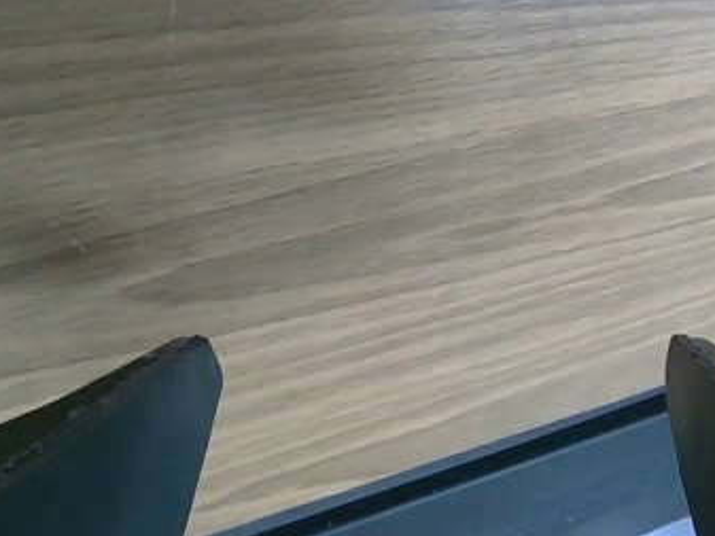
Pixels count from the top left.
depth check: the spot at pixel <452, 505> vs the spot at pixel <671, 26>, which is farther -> That would be the spot at pixel <452, 505>.
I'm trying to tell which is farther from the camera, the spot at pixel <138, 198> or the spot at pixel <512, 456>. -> The spot at pixel <512, 456> is the farther one.
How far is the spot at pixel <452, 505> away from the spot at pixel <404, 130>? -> That's roughly 18.3 cm.
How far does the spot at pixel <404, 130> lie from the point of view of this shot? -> The depth is 16.3 cm.
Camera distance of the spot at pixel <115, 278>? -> Approximately 16.5 cm.
